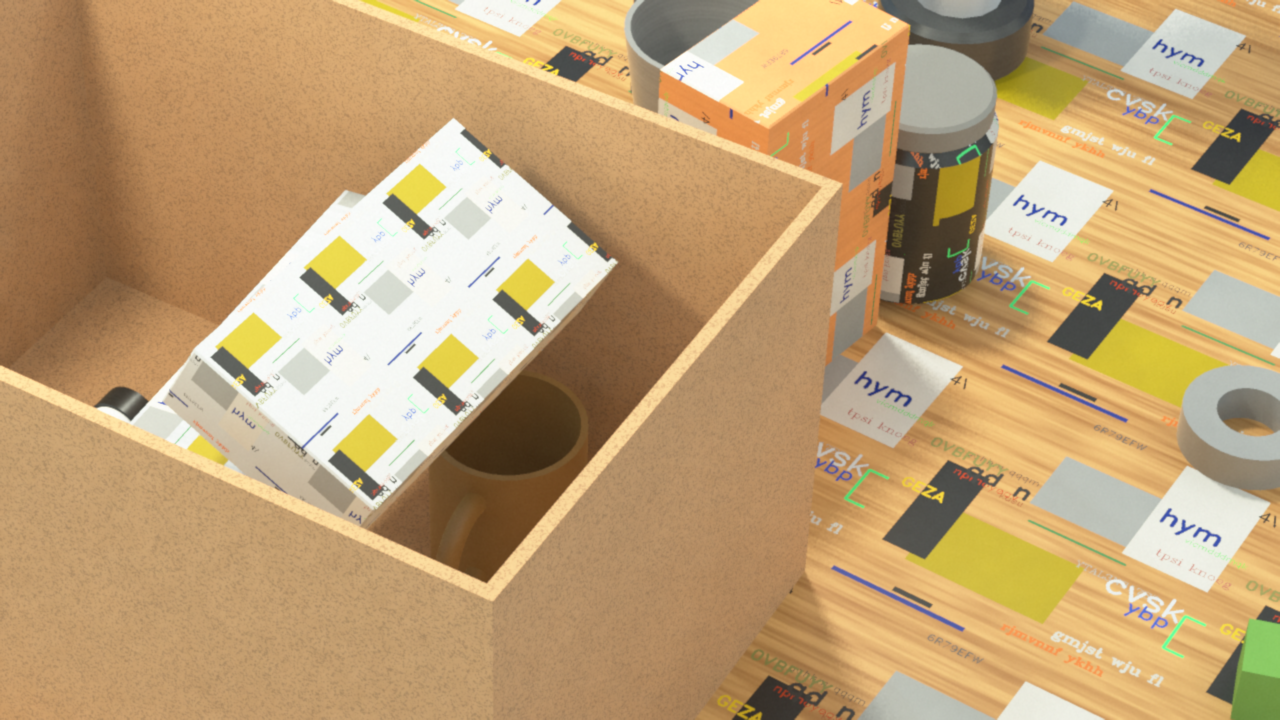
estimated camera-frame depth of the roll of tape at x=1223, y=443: 141 centimeters.
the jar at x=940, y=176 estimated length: 12 centimeters.
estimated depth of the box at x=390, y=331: 119 centimeters.
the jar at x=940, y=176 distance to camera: 144 centimeters.
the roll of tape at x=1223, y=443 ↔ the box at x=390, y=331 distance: 42 centimeters.
